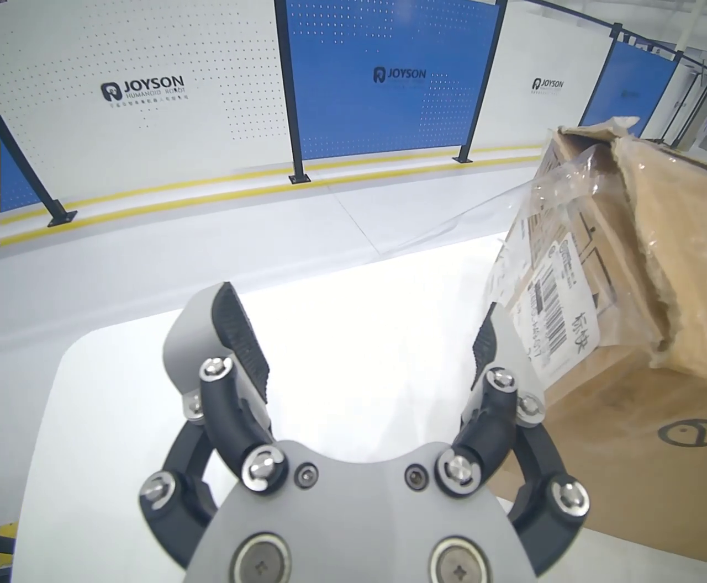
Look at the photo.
how far is the point at (131,565) from the point at (492,157) in real life
I need it in m. Round it.

3.0

How much greater is the camera distance to the point at (455,93) than to the point at (272,53)? I need it in m. Round it.

0.5

What's nearer the camera in this picture, the point at (492,157) or the point at (291,338)?

point at (291,338)

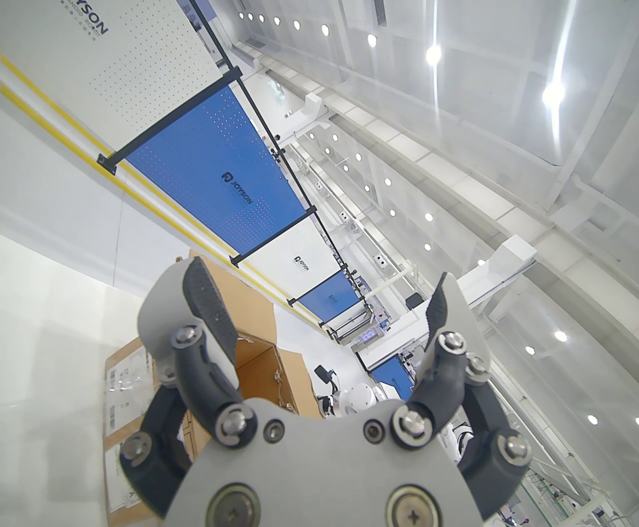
how far is the point at (211,49) from the point at (196,47) in real life
I need it in m. Round it.

0.1

How much greater is the camera distance to the point at (266,167) than to the point at (211,49)? I need it in m. Round it.

0.7

What's nearer the camera in this picture, the point at (325,123) or the point at (220,122)?

point at (220,122)

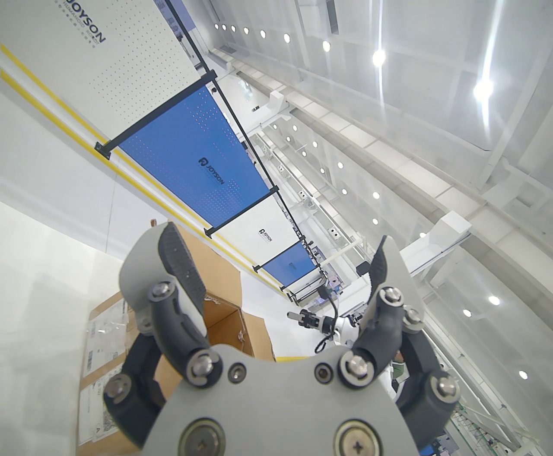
how far is the point at (206,206) from the point at (162,172) in real life
I need it in m. Round it.

0.6

How much greater is the camera distance to the point at (425,177) than to the point at (206,206)? I need it in m. Round it.

1.8

What's nearer the camera in this picture, the point at (195,72) or the point at (171,175)?

point at (195,72)

